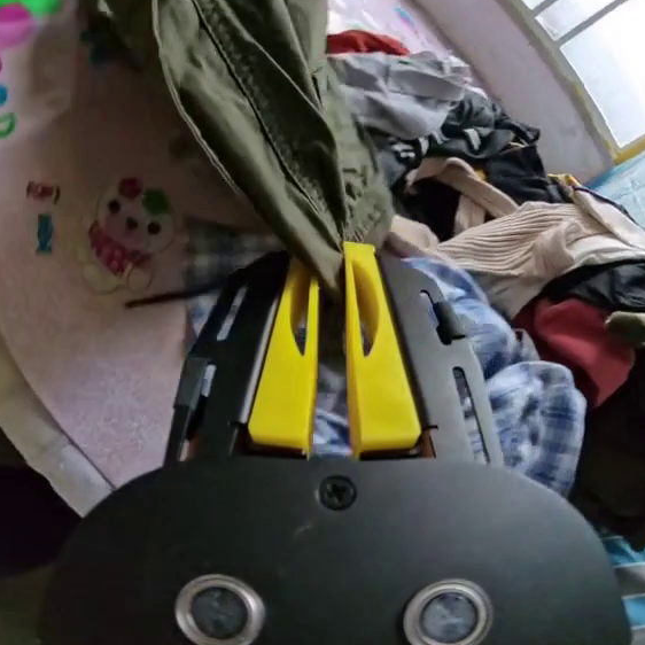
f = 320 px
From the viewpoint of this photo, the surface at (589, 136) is 130.5 centimeters away.
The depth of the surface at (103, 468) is 26.8 centimeters.
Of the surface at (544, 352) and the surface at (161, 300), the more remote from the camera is the surface at (544, 352).
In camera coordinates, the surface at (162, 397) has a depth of 30.9 centimeters.
